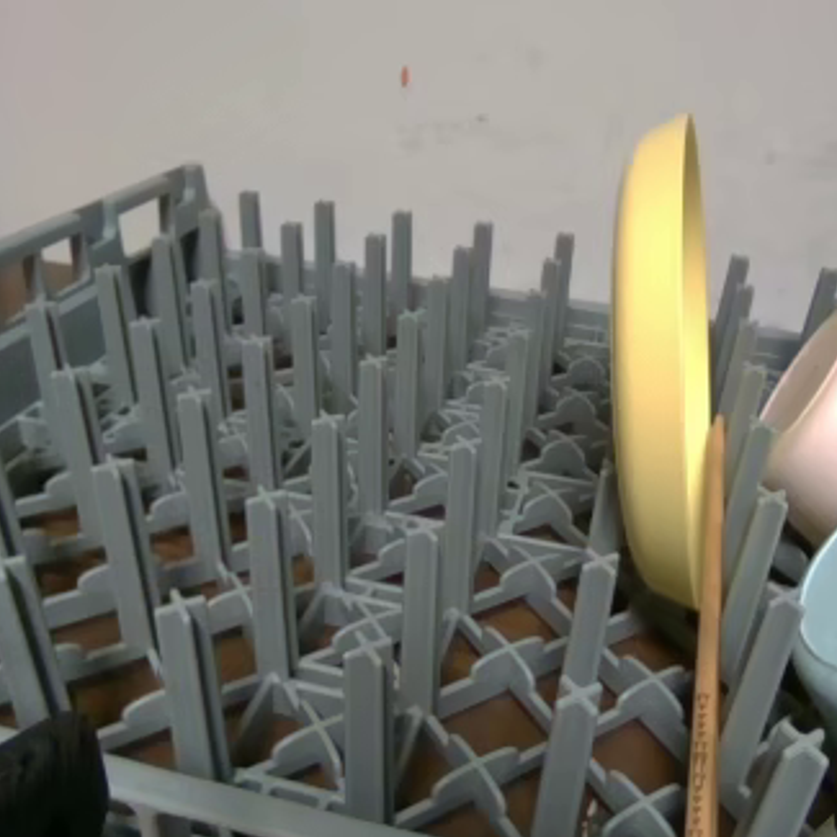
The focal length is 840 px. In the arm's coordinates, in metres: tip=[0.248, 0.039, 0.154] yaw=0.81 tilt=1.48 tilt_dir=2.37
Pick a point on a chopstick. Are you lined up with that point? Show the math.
Chopstick: at (701, 696)
Going straight down, the gripper lands: below the image
Offset right in the image ≈ 0.081 m
Offset up in the image ≈ 0.122 m
Image right, in the arm's axes = (cos(yaw), sin(yaw)) = (cos(0.81), sin(0.81)) = (0.689, 0.724)
Image up, in the arm's axes = (-sin(yaw), cos(yaw)) = (-0.724, 0.689)
Move = offset right · image right + offset up · image up = 0.081 · (0.689, 0.724) + 0.122 · (-0.724, 0.689) = (-0.033, 0.143) m
Goal = tip + move = (0.248, 0.039) + (-0.033, 0.143) = (0.215, 0.182) m
Length of the move = √((-0.033)² + 0.143²) = 0.147 m
Lined up (within 0.02 m)? 0.147 ≥ 0.02, so no
